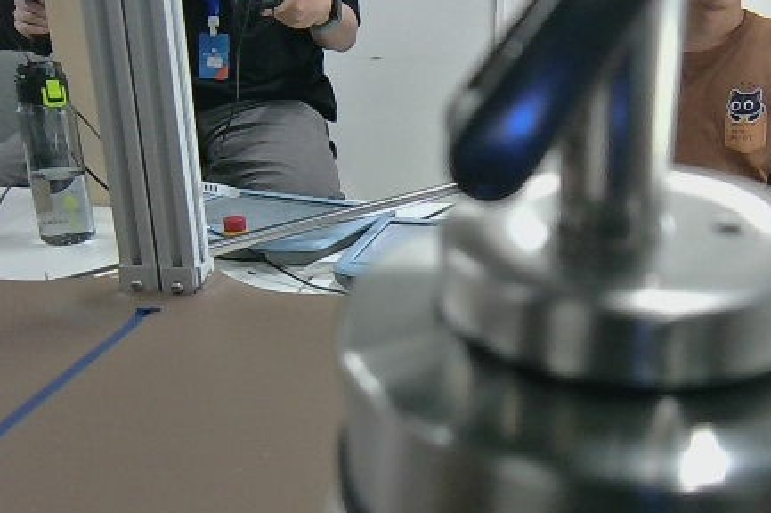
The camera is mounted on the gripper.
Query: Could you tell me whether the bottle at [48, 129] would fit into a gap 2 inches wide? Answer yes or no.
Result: No
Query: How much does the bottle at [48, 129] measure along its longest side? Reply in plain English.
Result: Estimated 9.5 inches.
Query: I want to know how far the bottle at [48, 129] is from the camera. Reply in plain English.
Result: About 42.0 inches from the camera.
